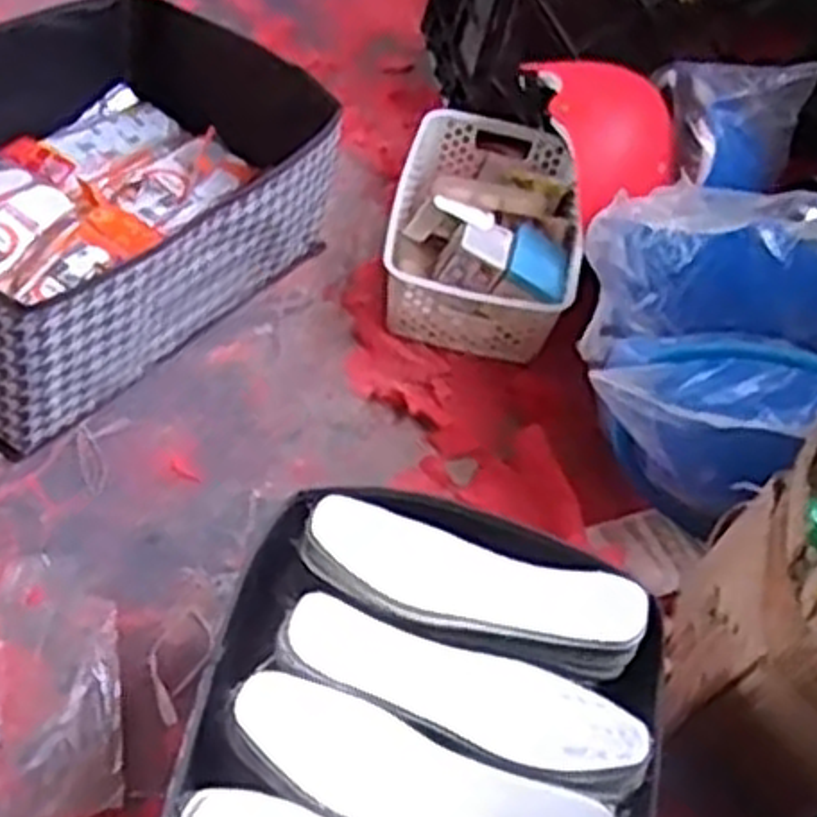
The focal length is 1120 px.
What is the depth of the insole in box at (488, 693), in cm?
70.4
